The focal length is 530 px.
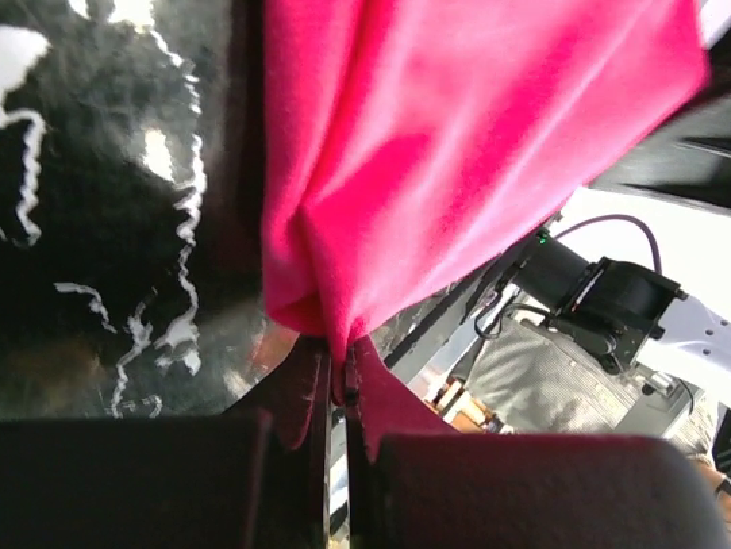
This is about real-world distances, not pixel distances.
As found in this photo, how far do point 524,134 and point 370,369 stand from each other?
0.075m

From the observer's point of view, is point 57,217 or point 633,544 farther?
point 57,217

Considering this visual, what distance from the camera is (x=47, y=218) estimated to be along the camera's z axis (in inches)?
2.58

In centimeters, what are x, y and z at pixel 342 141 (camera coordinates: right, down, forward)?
(-0.4, -2.5, 9.8)

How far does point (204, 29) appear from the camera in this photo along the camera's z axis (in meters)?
0.067

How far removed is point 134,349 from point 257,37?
0.063 meters

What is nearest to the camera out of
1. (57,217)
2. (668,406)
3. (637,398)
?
(57,217)

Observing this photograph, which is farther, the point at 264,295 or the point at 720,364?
the point at 720,364

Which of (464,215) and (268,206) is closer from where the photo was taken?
(268,206)

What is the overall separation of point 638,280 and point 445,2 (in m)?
0.474

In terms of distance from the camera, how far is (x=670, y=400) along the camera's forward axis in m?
1.085

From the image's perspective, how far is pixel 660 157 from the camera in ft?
0.693

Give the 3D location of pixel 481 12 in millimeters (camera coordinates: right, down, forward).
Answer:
(23, -53, 105)

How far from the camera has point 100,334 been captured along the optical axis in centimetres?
8.9

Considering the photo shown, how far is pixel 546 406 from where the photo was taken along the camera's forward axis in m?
1.543

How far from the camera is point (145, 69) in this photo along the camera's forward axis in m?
0.063

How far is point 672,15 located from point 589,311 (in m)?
0.373

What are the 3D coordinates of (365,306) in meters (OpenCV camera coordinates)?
(0.000, 0.007, 0.126)

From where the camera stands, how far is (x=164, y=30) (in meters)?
0.062

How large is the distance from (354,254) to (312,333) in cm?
2.7

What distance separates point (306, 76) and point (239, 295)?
2.29 inches

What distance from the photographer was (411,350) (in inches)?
16.27

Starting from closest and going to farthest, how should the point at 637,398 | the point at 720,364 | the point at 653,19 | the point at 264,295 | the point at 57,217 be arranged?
the point at 57,217
the point at 264,295
the point at 653,19
the point at 720,364
the point at 637,398
